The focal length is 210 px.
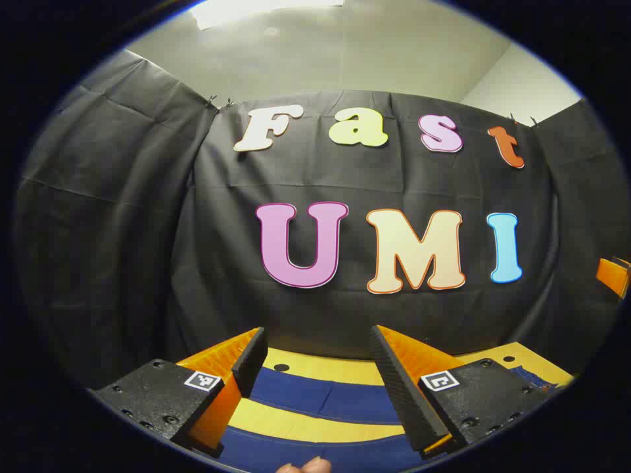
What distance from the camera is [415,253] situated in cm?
54.1

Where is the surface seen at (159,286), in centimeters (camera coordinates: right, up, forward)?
(-58.8, -20.7, 61.0)

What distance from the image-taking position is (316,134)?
0.636m

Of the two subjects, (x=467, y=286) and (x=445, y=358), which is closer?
(x=445, y=358)

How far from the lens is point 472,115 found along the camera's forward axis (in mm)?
544

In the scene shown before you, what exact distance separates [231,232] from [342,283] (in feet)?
1.269

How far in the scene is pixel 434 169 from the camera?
557 mm

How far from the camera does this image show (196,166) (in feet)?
2.244

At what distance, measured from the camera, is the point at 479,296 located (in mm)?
475

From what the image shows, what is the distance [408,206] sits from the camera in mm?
563

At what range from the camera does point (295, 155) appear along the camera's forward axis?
64.1 centimetres

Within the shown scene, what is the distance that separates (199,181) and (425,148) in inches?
31.62

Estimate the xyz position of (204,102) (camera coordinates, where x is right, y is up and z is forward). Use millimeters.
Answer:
(-508, 694, 667)

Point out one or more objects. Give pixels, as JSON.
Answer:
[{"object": "table", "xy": [322, 427]}]

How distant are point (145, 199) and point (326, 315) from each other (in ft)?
2.428

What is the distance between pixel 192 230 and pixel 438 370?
796 millimetres
